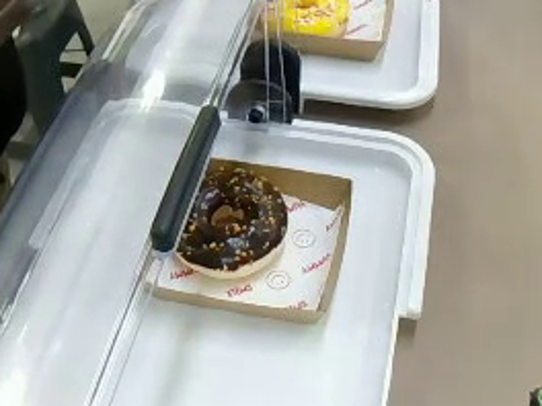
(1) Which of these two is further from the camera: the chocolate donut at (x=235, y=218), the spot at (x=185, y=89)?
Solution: The spot at (x=185, y=89)
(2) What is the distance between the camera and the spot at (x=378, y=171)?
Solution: Around 622 millimetres
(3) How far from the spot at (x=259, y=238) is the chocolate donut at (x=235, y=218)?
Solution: Around 27 millimetres
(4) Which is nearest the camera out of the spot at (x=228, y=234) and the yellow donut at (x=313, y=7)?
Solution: The spot at (x=228, y=234)
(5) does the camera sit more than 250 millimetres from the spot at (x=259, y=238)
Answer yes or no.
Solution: Yes
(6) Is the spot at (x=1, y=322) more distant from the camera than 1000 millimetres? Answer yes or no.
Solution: No
